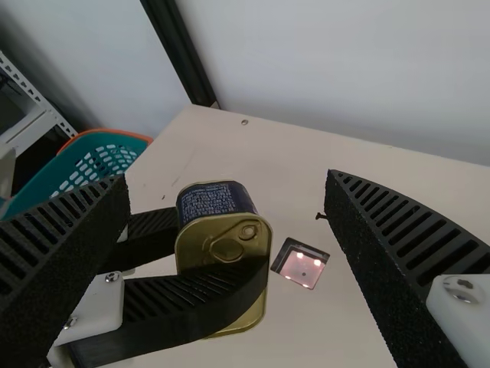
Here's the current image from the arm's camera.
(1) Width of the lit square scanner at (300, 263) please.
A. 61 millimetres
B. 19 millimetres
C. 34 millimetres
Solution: A
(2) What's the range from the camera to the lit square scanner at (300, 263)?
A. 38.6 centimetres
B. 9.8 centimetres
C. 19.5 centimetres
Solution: A
